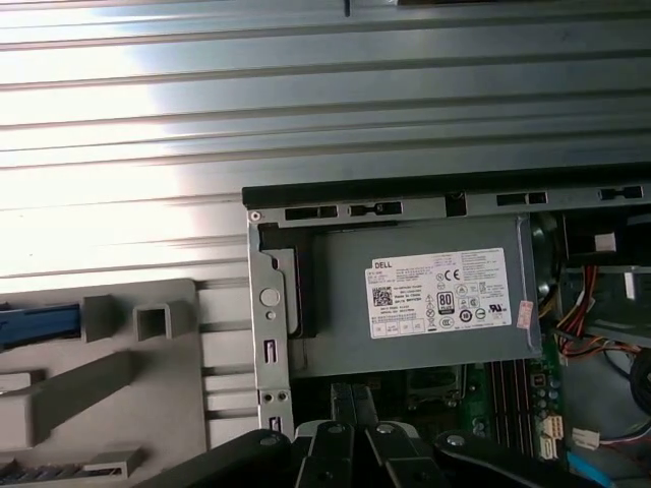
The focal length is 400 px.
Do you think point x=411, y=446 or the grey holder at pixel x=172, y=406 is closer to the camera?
Point x=411, y=446
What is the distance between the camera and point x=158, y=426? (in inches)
~14.1 inches
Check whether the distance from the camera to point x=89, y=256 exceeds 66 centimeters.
No
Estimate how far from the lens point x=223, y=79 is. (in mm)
~383 millimeters
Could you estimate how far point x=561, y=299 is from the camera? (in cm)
~36.4 centimeters
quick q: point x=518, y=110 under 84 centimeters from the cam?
Yes
